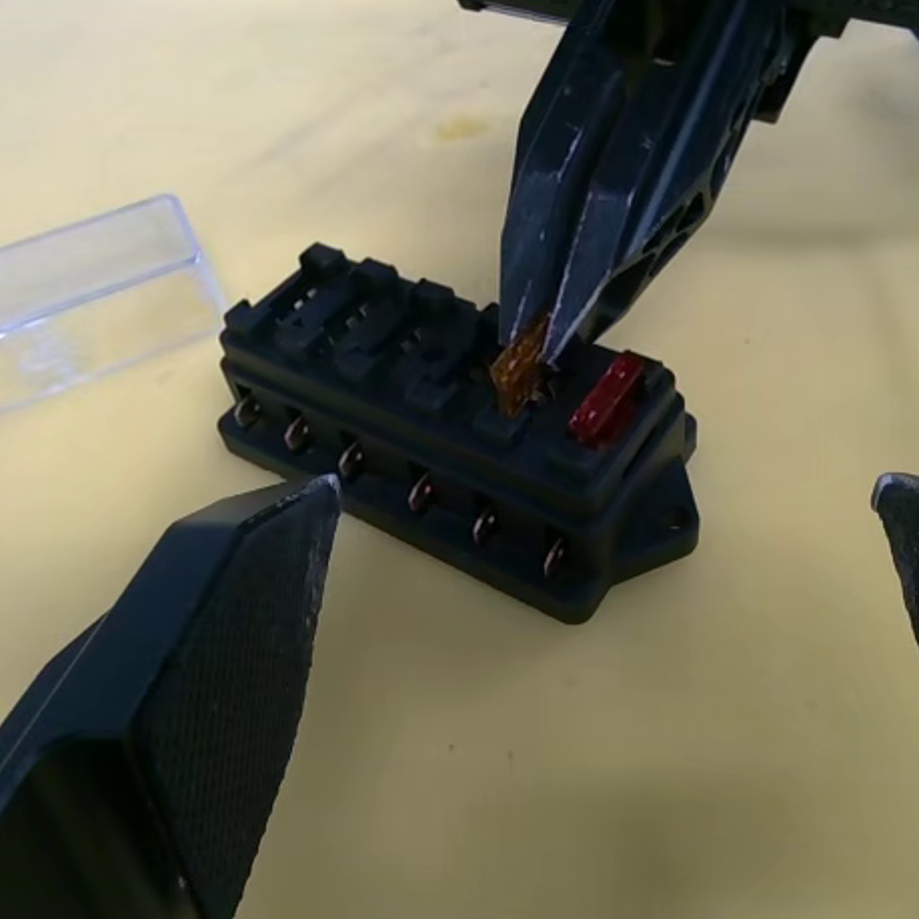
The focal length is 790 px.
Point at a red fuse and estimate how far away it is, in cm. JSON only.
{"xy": [601, 419], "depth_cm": 12.9}
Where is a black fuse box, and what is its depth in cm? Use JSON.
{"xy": [357, 367], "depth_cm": 14.8}
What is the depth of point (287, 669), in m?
0.084
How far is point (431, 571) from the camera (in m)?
0.154
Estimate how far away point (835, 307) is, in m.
0.196
